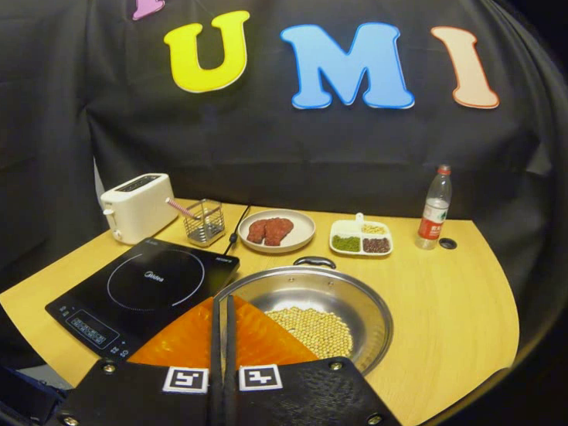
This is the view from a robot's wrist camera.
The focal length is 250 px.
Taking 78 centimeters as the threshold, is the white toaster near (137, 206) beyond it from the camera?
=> Nope.
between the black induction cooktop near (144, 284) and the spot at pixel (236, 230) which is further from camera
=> That would be the spot at pixel (236, 230).
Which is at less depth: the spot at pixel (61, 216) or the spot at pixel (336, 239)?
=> The spot at pixel (336, 239) is closest.
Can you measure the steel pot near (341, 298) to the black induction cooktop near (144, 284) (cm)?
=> That's roughly 35.9 centimeters.
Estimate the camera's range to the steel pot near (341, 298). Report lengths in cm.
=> Estimated at 39.9 centimeters.
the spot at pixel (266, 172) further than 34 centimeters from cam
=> Yep.
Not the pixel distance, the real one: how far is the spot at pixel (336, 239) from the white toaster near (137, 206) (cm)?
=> Somewhere around 54.0 centimeters.
